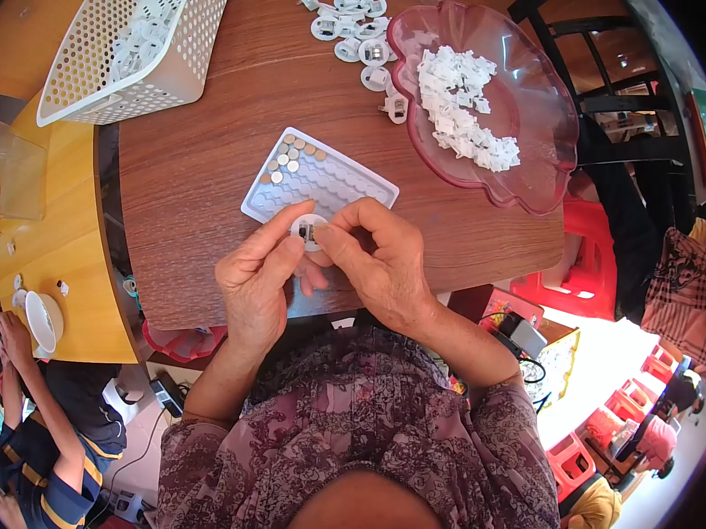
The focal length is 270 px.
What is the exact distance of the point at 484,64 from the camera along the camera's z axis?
0.792 feet

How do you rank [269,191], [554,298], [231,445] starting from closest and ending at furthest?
1. [231,445]
2. [269,191]
3. [554,298]

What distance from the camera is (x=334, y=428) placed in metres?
0.22

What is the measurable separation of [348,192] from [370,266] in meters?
0.10

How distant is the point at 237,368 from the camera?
0.22m

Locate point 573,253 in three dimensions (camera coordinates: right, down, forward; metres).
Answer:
(1.047, -0.047, 0.968)

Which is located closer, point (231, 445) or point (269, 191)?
point (231, 445)

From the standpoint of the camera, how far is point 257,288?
18.9cm

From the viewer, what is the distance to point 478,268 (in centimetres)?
30.2

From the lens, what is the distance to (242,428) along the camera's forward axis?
0.21m

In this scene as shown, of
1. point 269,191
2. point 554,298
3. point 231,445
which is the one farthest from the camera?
point 554,298

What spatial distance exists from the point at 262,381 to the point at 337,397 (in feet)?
0.57

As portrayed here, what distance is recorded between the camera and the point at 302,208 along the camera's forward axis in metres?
0.21

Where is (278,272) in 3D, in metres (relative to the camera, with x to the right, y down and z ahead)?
(-0.054, 0.006, 0.192)

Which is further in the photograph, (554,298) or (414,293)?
(554,298)

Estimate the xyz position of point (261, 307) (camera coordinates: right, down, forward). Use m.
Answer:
(-0.067, 0.032, 0.191)

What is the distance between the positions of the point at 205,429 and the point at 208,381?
60 millimetres

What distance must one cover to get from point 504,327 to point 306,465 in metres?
0.52

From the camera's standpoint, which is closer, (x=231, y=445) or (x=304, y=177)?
(x=231, y=445)

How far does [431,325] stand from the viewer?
0.705ft

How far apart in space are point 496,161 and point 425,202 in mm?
101

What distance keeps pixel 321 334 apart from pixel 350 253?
0.23 metres

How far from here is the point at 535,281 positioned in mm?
780
